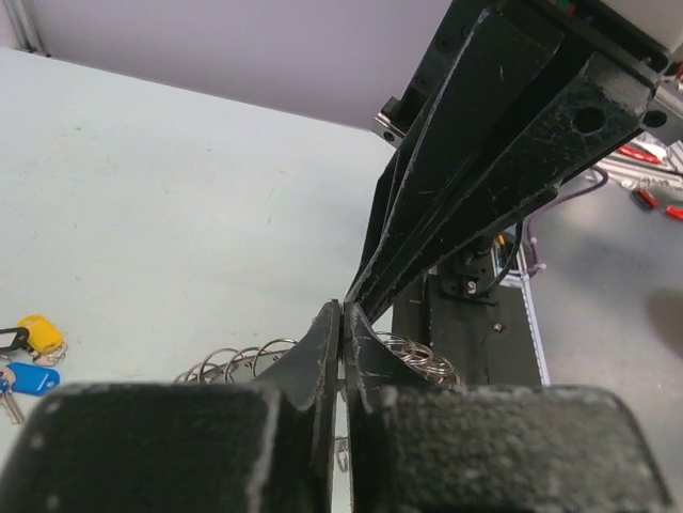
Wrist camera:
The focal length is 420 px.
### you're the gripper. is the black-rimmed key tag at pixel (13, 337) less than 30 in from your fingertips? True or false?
true

